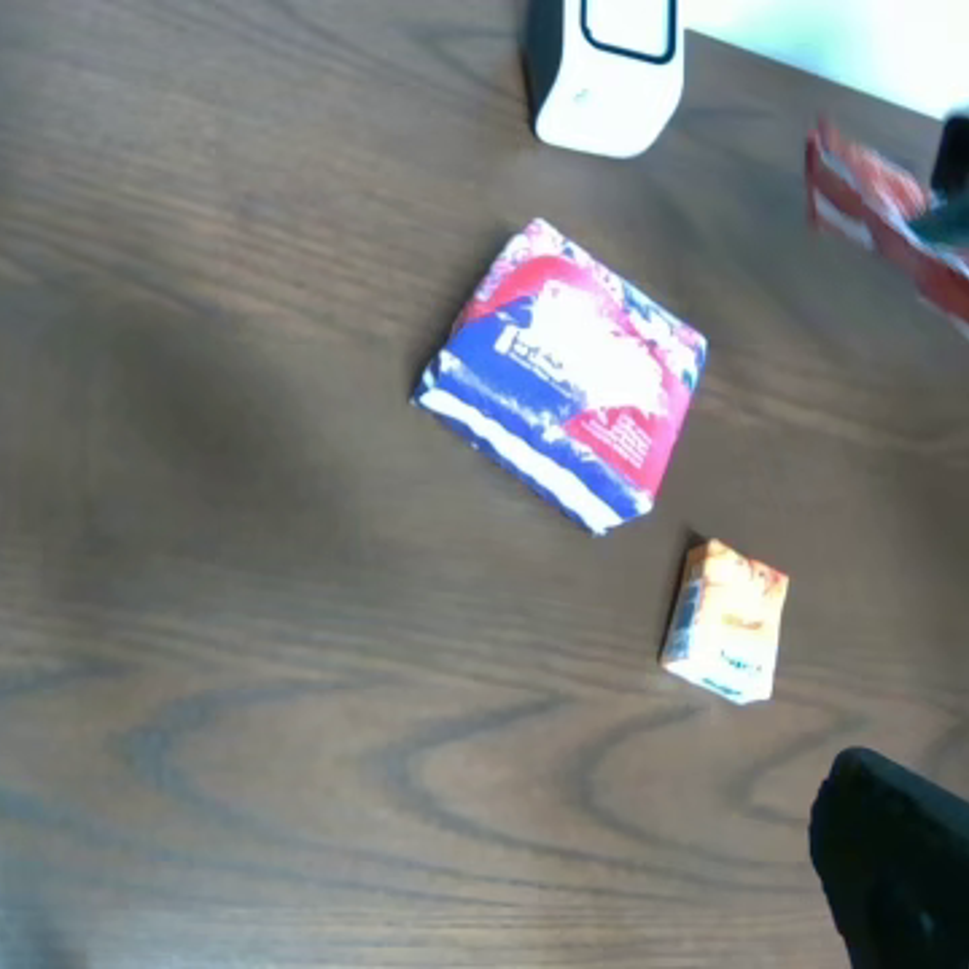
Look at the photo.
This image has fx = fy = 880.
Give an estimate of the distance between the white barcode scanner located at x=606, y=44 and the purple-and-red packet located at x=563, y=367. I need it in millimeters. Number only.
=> 215
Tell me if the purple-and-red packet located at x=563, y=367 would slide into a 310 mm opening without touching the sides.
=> yes
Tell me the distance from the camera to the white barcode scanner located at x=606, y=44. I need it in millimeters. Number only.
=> 524
